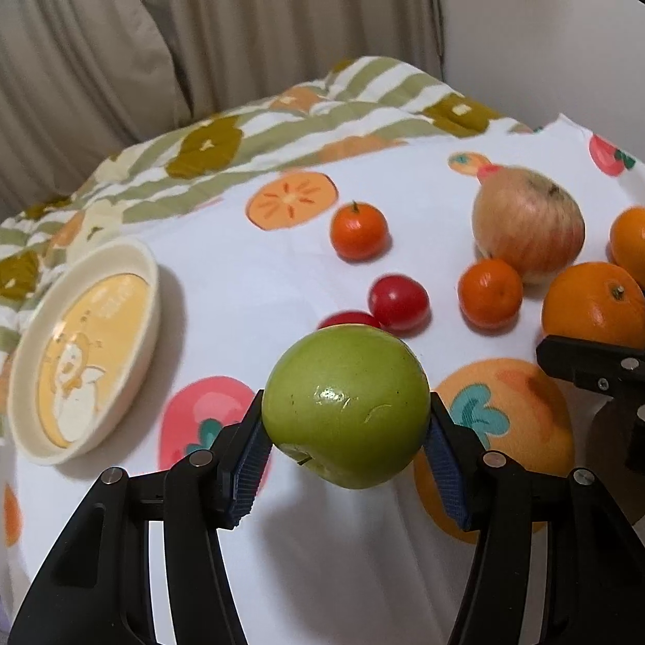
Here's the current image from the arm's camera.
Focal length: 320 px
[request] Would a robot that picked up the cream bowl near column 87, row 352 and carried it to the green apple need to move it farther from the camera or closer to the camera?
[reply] Closer
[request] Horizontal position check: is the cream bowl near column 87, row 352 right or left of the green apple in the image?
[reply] Left
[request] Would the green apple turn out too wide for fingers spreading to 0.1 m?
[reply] Nope
